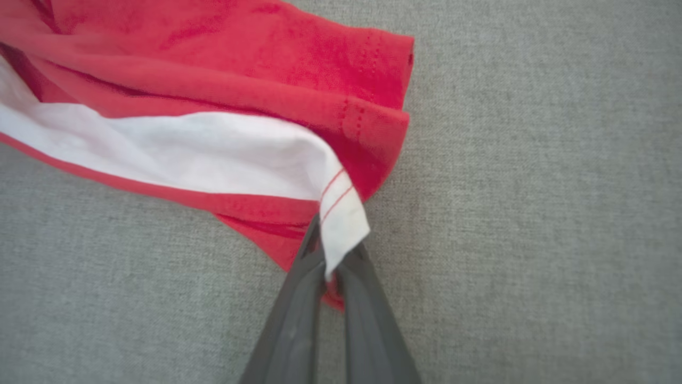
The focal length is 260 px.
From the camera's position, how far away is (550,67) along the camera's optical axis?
0.345 feet

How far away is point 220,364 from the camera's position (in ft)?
0.293

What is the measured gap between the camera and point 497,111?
0.331 ft

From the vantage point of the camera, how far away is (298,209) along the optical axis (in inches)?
3.77

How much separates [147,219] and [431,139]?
11.6cm

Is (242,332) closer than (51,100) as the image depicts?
Yes

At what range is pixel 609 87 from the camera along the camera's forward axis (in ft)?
0.330

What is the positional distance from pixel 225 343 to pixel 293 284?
0.046 m

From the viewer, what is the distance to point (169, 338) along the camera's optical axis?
9.3 centimetres

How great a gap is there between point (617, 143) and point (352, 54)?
0.106 m

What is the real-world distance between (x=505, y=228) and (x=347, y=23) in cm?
11.0

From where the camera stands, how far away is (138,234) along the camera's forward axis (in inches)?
4.01

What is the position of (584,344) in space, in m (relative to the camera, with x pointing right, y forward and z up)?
(0.079, 0.080, -0.049)

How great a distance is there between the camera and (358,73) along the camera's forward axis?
10.3cm

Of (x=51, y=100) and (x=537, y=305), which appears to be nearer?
(x=537, y=305)

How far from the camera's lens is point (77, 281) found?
0.331 feet

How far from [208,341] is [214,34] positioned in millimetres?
130

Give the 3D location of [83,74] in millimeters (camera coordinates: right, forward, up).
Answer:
(-114, 111, 52)

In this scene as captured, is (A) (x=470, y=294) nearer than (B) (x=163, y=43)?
Yes

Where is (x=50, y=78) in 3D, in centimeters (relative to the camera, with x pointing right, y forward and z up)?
(-13.2, 11.2, 5.2)

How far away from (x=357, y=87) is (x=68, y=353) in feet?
0.508
